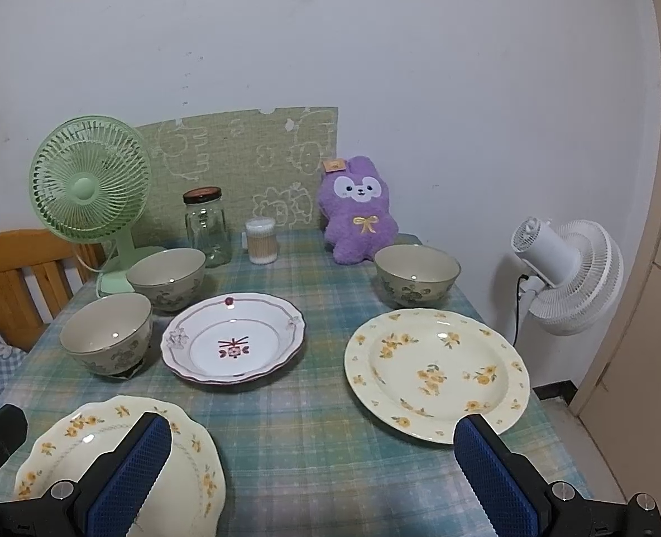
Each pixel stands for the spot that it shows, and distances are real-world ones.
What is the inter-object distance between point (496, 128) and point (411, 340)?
22.60 inches

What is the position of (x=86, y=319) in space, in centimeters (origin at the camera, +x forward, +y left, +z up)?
(35.6, 31.0, -5.5)

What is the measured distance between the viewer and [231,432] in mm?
291

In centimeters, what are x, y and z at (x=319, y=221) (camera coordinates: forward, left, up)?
(74.1, 2.3, 10.2)

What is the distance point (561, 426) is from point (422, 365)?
1.161 meters

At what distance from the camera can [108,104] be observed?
55.2 cm

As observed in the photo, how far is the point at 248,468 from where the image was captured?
0.256 meters

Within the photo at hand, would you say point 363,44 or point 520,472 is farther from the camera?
point 363,44

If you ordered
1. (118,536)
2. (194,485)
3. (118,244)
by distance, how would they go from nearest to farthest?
(118,536) < (194,485) < (118,244)

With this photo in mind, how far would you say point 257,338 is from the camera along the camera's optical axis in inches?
16.33

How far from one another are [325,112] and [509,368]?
0.558 metres

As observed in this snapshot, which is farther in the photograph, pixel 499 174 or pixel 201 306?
pixel 499 174

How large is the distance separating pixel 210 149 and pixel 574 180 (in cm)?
90.7

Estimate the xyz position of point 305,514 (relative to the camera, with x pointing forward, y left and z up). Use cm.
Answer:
(21.8, 1.8, -19.0)

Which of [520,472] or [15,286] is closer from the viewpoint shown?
[520,472]

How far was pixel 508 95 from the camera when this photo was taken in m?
0.646

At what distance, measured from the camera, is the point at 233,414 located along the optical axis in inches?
12.25

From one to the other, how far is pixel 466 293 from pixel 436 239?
18.8 cm

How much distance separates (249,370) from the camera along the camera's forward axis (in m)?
0.362

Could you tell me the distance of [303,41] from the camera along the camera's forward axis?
0.568 metres

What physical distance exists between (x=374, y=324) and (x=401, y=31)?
1.934 ft

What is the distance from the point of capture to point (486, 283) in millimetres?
862

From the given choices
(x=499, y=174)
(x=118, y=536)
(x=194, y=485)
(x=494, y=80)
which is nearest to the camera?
(x=118, y=536)
